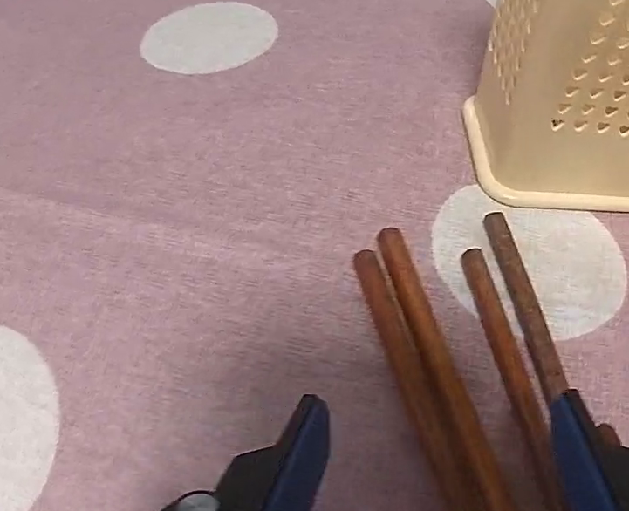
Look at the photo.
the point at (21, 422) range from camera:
0.139 m
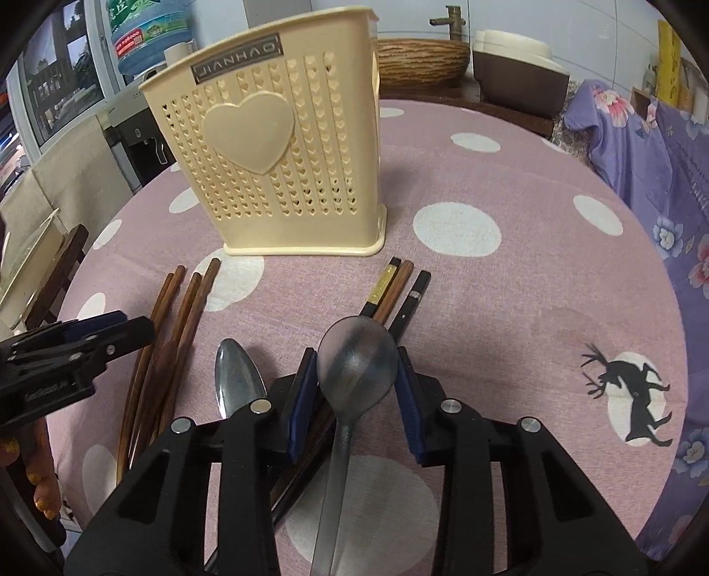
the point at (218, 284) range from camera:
0.190 m
